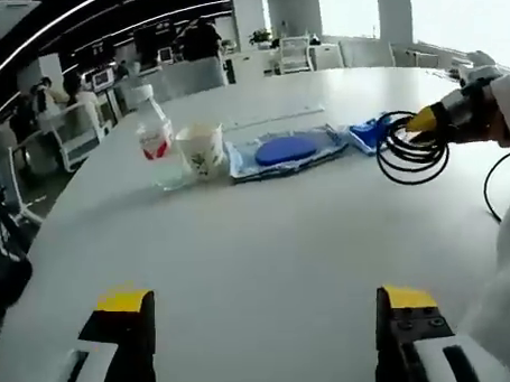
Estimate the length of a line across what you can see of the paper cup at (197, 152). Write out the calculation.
Physical size ≈ 6.6 cm
Edges: (182, 154), (223, 149)
Size in the image = √((223 - 182)² + (154 - 149)²) = 41 px
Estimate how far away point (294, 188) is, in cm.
33.6
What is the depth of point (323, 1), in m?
3.236
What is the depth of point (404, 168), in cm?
32.4
